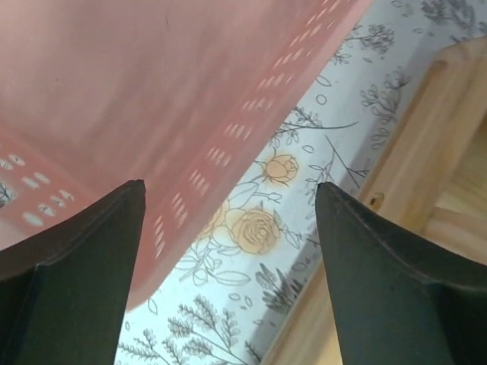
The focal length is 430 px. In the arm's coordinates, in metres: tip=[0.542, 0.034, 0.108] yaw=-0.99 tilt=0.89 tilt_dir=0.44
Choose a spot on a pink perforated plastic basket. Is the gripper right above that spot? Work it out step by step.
Pink perforated plastic basket: at (99, 32)
Where the gripper would land: (222, 183)
Gap right in the picture ≈ -0.059 m
Gap up in the picture ≈ 0.077 m
Picture right, in the arm's axes = (cos(yaw), sin(yaw)) = (cos(-0.99), sin(-0.99)) = (0.549, -0.836)
Picture up, in the arm's axes = (-sin(yaw), cos(yaw)) = (0.836, 0.549)
Move = gap right × picture right + gap up × picture up = -0.059 × (0.549, -0.836) + 0.077 × (0.836, 0.549) = (0.032, 0.092) m
New position = tip + move = (0.542, 0.034) + (0.032, 0.092) = (0.574, 0.126) m
Length of the move = √(0.032² + 0.092²) = 0.097 m
Lined up (within 0.02 m)? 0.097 ≥ 0.02, so no
